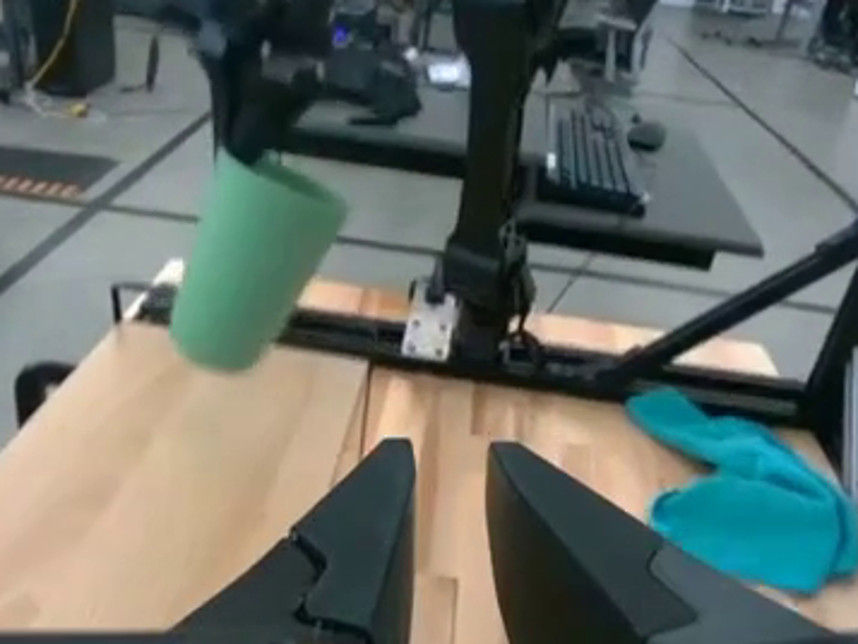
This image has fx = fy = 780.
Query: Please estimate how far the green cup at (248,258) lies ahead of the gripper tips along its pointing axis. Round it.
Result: 35 cm
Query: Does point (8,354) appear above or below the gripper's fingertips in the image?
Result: above
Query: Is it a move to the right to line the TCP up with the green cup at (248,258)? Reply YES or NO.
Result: NO
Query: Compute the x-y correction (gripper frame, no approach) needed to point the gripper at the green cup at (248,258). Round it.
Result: 9 cm to the left / 6 cm down
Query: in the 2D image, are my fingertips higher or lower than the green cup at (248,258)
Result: lower
